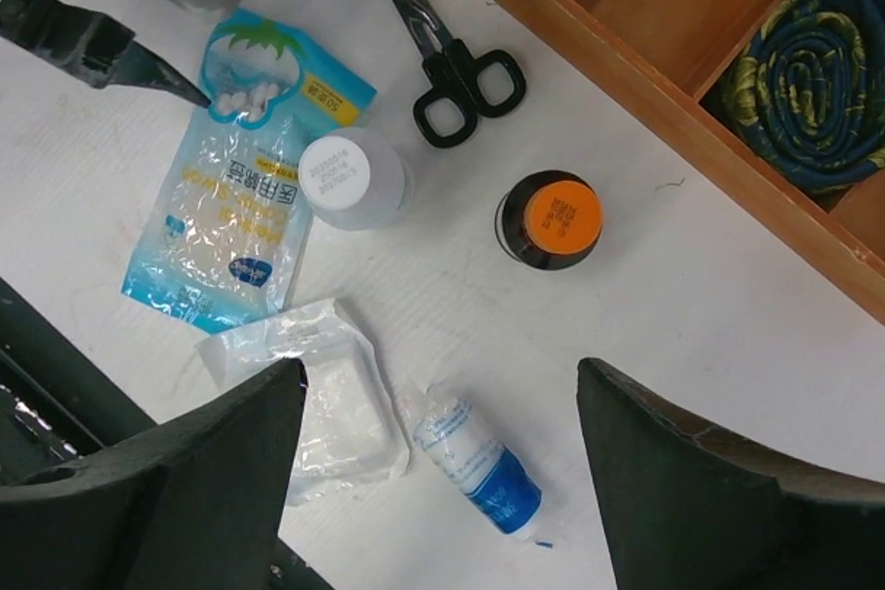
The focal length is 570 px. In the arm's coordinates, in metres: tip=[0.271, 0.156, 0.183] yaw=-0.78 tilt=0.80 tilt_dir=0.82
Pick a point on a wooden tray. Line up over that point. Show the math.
Wooden tray: at (652, 25)
Spot straight below the gripper: (451, 307)
Gap right in the picture ≈ 0.108 m
Gap up in the picture ≈ 0.151 m
Picture right, in the arm's axes = (cos(yaw), sin(yaw)) = (cos(-0.78), sin(-0.78)) = (0.711, -0.703)
Picture up, in the arm's axes = (-sin(yaw), cos(yaw)) = (0.703, 0.711)
Move = gap right × picture right + gap up × picture up = 0.108 × (0.711, -0.703) + 0.151 × (0.703, 0.711) = (0.183, 0.031) m
Goal = tip + move = (0.271, 0.156) + (0.183, 0.031) = (0.454, 0.187) m
Length of the move = √(0.183² + 0.031²) = 0.186 m
Lined up to begin with (within 0.02 m)? 0.186 ≥ 0.02, so no
